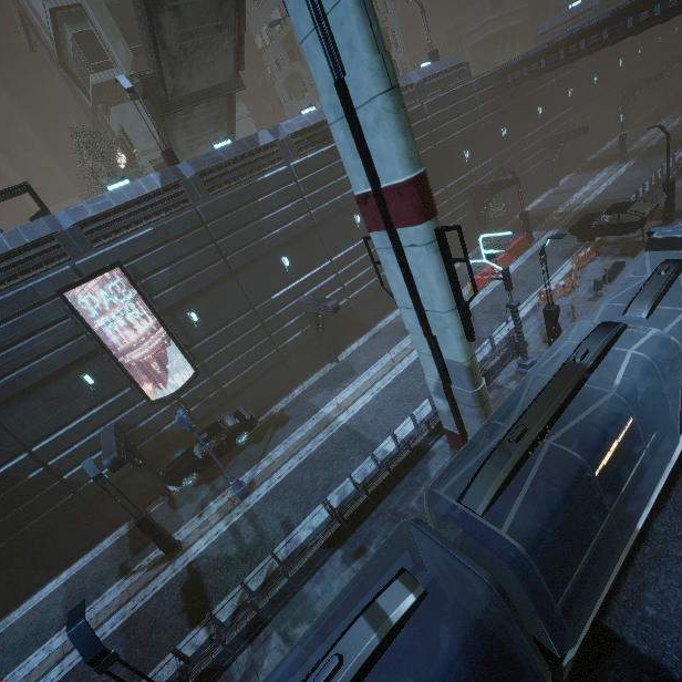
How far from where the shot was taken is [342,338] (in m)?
24.5

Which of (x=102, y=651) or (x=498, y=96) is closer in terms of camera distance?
(x=102, y=651)

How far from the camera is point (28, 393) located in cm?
1552

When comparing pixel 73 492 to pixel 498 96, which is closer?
pixel 73 492

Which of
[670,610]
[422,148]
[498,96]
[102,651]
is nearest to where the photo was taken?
[102,651]

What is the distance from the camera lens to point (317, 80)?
842cm

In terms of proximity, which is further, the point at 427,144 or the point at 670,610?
the point at 427,144

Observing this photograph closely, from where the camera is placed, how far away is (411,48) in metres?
52.9

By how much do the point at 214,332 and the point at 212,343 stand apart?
65cm

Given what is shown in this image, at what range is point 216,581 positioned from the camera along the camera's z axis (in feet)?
44.1

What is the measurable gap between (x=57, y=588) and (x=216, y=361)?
12398 mm

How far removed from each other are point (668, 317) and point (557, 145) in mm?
29299

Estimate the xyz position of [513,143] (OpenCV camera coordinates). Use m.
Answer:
(15.54, -17.86, 31.65)

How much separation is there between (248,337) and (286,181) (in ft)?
30.2

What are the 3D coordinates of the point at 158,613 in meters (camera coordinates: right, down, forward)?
(-6.74, 10.09, 13.31)

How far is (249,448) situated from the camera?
64.1 ft

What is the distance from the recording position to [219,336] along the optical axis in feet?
64.0

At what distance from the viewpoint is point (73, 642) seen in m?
7.13

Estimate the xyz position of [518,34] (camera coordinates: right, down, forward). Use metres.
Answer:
(25.77, -44.43, 50.57)

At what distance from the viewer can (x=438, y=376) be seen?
470 inches

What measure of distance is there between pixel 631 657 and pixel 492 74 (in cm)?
3540

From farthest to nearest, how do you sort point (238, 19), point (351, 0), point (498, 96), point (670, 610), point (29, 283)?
point (498, 96)
point (238, 19)
point (29, 283)
point (670, 610)
point (351, 0)

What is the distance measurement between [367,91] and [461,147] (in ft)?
80.0
